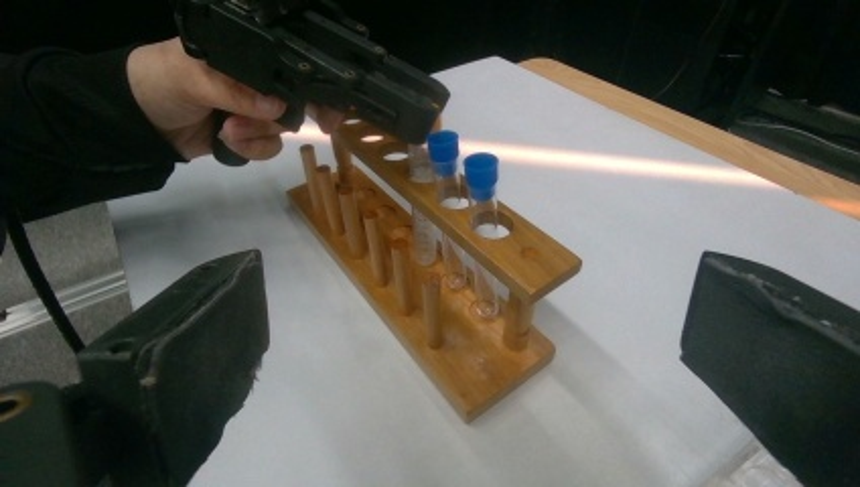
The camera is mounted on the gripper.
the depth at the blue cap located at (481, 163), in centimetres? No need to be exact. Tell me briefly.
=> 21 centimeters.
Can u tell how long the blue cap located at (481, 163) is
Measure in centimetres. No need to be exact. Tell me briefly.
=> Best guess, 2 centimeters.
Along the viewing direction, how far away is the wooden rack, in centimetres? No need to be exact. Tell me briefly.
=> It's roughly 25 centimeters from the lens.
is the blue cap located at (481, 163) thinner than 4 centimeters across
=> Yes
